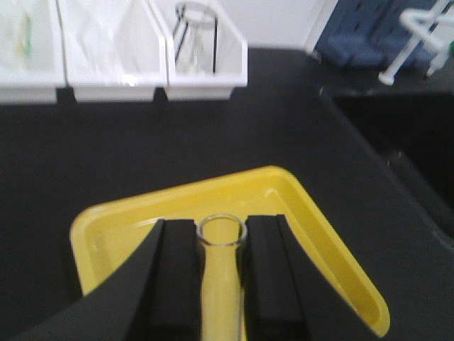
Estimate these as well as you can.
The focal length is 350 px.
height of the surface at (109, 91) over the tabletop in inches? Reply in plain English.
Its height is 1.0 inches.
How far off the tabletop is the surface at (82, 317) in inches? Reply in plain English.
Its height is 12.9 inches.
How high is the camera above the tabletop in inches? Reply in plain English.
The camera is at 15.8 inches.
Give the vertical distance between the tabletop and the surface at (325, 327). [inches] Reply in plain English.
Its height is 13.3 inches.
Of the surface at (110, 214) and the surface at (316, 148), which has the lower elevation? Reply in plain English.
The surface at (316, 148) is lower.
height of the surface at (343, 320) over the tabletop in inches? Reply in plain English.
It's 13.3 inches up.
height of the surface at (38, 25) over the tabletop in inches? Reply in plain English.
Its height is 3.3 inches.
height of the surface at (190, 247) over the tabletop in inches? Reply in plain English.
Its height is 12.3 inches.
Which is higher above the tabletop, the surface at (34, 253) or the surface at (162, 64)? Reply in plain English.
It's the surface at (162, 64).
